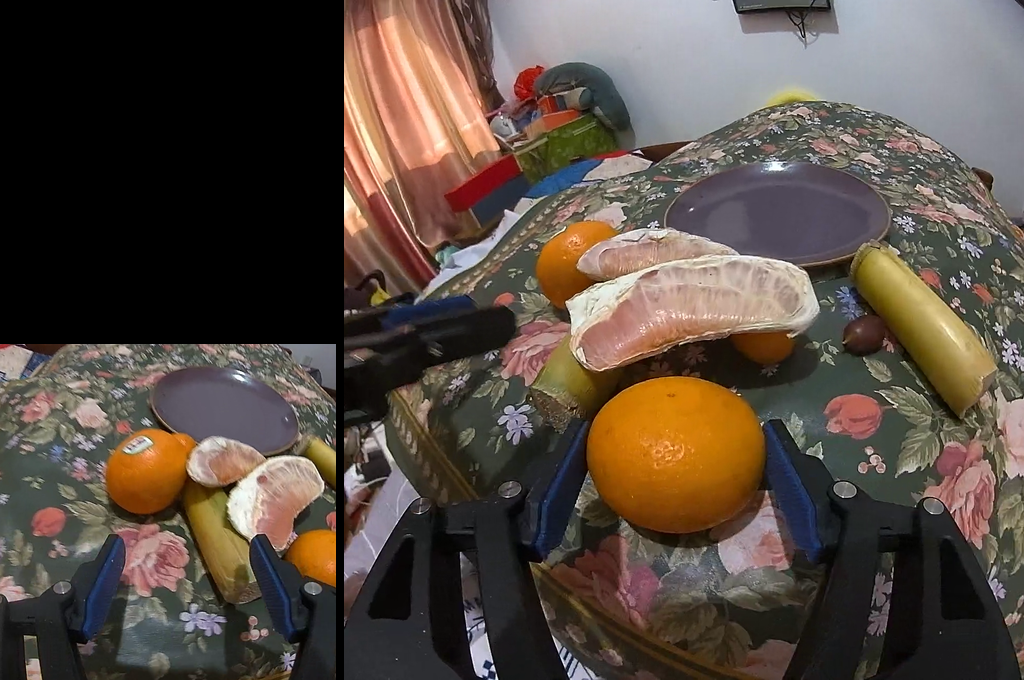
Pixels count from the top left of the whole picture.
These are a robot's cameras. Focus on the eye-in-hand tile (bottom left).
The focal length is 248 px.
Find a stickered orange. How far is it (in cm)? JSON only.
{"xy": [145, 471], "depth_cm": 16.3}
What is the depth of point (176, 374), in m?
0.338
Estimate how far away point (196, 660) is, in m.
0.119
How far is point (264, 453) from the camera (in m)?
0.254
